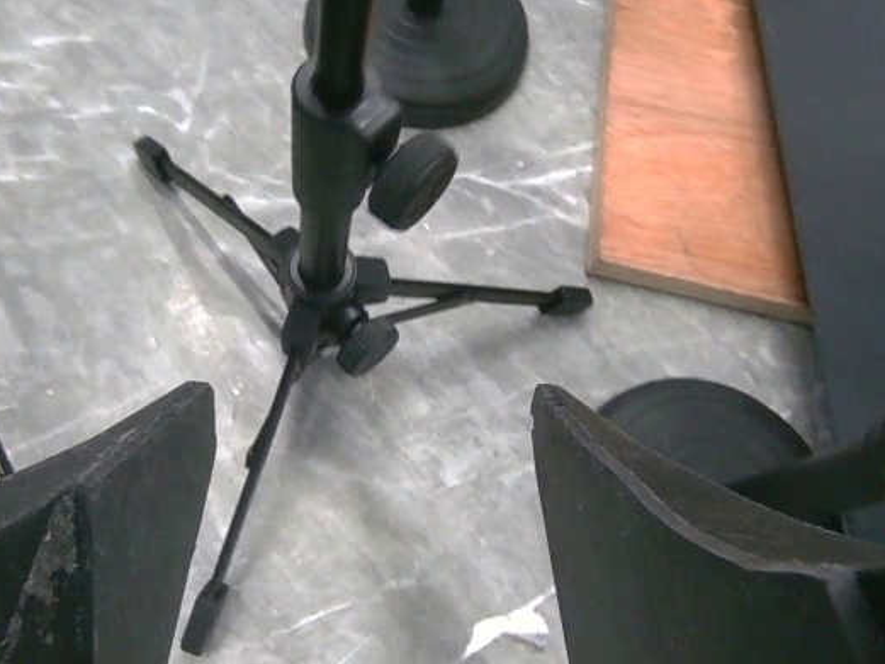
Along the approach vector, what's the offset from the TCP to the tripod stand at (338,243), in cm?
5.8 cm.
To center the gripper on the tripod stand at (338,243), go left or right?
Left.
